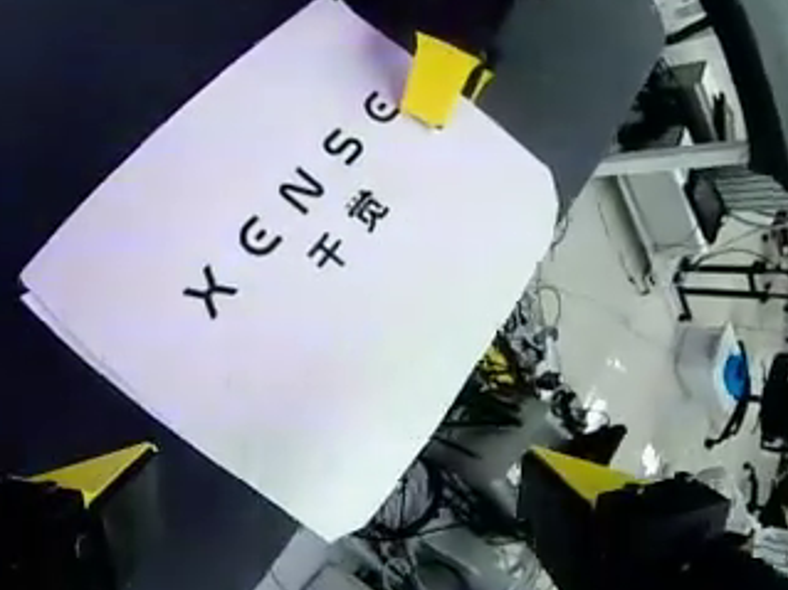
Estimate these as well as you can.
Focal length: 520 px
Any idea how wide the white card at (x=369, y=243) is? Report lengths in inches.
6.2 in
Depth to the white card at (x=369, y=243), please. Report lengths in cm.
20.0 cm
